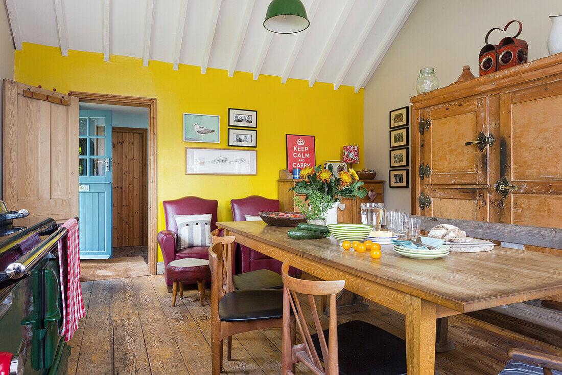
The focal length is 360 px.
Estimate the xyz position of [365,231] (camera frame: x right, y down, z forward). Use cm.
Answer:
(41, 21, 176)

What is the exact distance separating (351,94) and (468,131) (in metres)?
2.75

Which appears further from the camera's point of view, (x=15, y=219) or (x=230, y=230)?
(x=230, y=230)

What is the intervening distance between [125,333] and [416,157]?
10.0 ft

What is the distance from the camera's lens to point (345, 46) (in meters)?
4.99

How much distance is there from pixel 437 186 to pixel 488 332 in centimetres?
134

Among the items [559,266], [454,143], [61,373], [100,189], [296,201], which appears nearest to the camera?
[559,266]

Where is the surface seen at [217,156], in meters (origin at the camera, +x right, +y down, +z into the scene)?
(-0.85, -0.42, 4.81)

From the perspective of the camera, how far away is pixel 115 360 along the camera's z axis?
2.23 m

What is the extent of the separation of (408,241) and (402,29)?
14.2ft

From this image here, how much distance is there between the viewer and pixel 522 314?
2.80 metres

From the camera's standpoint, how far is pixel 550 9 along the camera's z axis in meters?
3.25

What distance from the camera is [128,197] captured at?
660 cm

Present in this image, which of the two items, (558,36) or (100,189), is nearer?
(558,36)

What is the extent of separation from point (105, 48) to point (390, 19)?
11.8 ft

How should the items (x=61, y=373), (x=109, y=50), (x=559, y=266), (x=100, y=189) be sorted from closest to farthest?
(x=559, y=266), (x=61, y=373), (x=109, y=50), (x=100, y=189)

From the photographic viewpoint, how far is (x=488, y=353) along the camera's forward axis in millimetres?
2297

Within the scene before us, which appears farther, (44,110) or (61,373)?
(44,110)

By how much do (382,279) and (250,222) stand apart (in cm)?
194

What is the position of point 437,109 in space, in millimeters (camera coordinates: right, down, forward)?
(1499, -746, 3471)

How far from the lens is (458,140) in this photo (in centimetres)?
326

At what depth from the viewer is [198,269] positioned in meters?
3.29

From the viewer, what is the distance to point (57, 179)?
3867mm
